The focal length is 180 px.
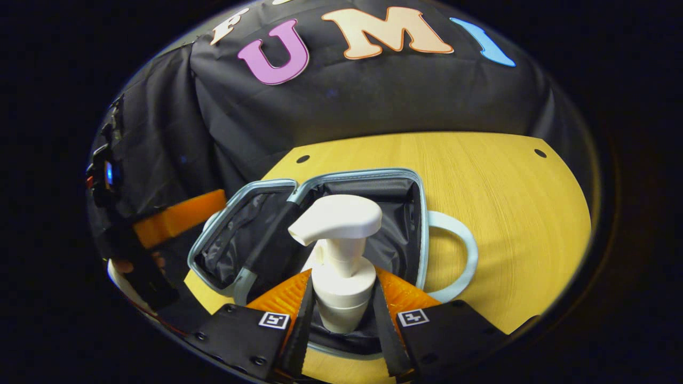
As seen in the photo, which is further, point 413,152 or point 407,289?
point 413,152

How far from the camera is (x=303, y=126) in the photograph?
604mm

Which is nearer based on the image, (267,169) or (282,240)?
(282,240)

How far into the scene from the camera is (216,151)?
0.648 meters

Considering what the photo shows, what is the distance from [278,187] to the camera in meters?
0.403

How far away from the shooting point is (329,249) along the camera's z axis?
0.095 meters

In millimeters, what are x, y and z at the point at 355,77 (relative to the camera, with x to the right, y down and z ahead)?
(45, -421, 404)

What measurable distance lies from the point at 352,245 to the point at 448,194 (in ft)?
1.000

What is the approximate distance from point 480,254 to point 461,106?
518 millimetres

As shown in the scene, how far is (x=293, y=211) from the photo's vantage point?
29.8 cm

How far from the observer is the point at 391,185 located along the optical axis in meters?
0.302

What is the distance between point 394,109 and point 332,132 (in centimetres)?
25.0

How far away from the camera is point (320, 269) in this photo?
4.49 inches

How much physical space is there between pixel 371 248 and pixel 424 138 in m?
0.449

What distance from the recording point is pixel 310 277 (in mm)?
124

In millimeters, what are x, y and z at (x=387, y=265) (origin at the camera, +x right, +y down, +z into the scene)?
(70, 120, 232)

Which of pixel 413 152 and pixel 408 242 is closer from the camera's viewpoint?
pixel 408 242

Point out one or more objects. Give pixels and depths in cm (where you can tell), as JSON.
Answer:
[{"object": "yellow wooden tabletop", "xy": [501, 192]}, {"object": "white plastic pump bottle", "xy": [341, 250], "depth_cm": 9.3}]
